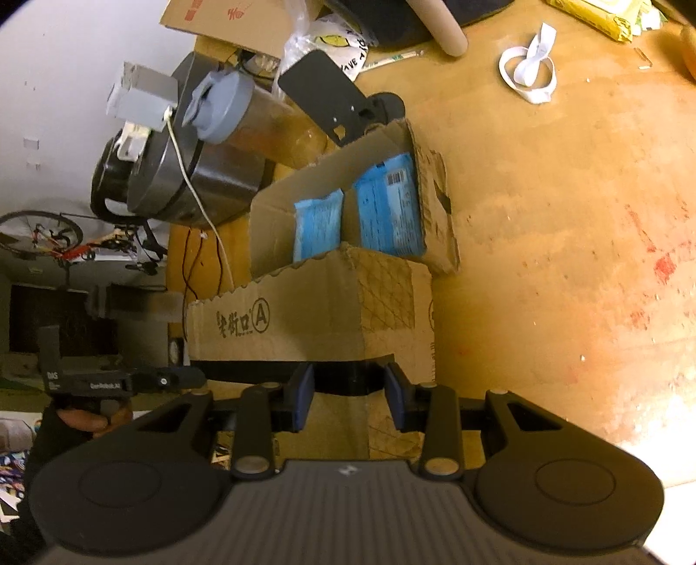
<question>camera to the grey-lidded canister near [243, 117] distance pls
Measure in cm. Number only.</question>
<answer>30.6</answer>
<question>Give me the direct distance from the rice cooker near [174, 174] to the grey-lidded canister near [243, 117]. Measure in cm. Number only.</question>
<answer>13.4</answer>
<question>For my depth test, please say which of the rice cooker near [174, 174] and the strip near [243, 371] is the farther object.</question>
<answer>rice cooker</answer>
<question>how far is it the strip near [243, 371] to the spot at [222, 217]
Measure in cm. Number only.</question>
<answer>37.3</answer>
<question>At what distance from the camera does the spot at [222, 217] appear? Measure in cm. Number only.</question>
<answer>48.9</answer>
